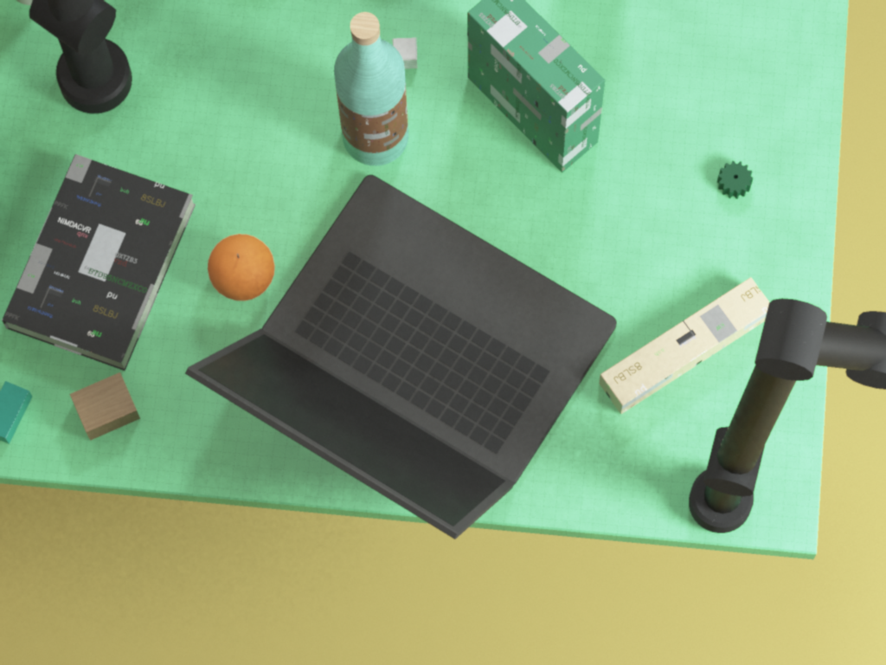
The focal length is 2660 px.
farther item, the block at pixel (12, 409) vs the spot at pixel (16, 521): spot at pixel (16, 521)
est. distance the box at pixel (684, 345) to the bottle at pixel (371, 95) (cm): 44
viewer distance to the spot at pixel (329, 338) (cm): 294
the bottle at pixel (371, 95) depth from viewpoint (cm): 283
